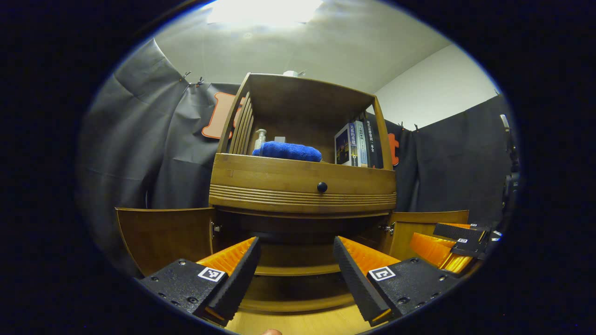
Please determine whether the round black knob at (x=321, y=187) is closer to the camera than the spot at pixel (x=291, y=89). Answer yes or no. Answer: yes
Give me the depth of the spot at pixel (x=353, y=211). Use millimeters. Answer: 363
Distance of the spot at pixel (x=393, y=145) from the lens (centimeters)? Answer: 99.5
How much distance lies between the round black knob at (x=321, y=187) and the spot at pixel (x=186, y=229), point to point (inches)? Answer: 12.6
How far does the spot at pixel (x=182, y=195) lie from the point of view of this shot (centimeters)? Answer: 53.6
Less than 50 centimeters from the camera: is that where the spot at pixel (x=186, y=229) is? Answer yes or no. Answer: yes
